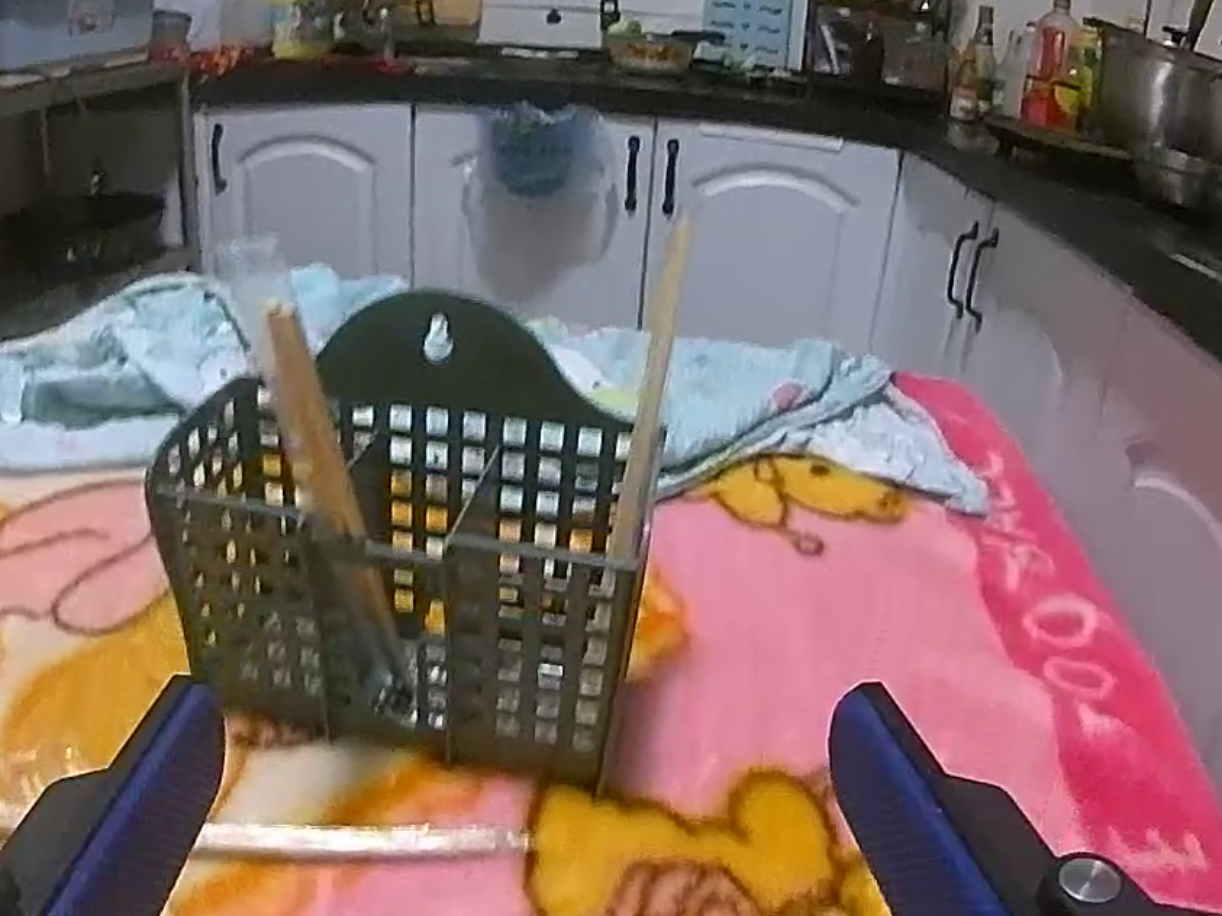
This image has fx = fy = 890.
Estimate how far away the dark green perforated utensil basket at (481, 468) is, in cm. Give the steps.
True size ≈ 17.3 cm
Edges: (354, 736), (443, 294)
Apparent size = √((443 - 354)² + (736 - 294)²) = 451 px
Depth = focal length × true size / apparent size = 890 × 17.3 / 451 = 34.1 cm
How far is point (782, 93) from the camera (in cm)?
146.8
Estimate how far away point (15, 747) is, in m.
0.309
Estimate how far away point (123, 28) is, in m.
1.284
